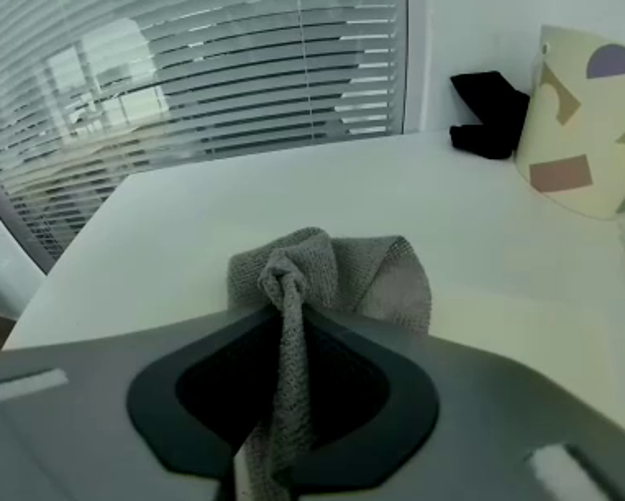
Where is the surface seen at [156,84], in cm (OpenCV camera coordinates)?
(-25.5, -25.7, 29.6)

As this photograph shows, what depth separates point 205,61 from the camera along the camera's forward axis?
0.284 meters

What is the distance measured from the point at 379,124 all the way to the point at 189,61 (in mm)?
338

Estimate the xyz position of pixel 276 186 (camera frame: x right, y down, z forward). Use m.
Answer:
(-0.046, -0.080, 0.303)

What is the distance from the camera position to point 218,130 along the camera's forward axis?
0.371m

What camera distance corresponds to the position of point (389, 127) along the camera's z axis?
38.9cm

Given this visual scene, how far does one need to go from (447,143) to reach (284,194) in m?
0.263

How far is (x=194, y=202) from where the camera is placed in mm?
294

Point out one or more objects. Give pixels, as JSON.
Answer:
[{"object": "cloth", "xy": [327, 271]}]

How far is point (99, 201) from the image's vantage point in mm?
453

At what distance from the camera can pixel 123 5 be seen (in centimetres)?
19.0

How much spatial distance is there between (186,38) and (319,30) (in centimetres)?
20.5

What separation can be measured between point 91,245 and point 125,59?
0.297 metres

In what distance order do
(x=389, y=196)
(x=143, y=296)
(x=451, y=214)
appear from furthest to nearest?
(x=389, y=196) → (x=451, y=214) → (x=143, y=296)

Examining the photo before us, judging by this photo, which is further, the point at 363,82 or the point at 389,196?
the point at 363,82

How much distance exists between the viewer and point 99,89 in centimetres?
27.8

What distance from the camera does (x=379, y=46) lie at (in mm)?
296

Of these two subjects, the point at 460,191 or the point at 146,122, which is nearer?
the point at 460,191
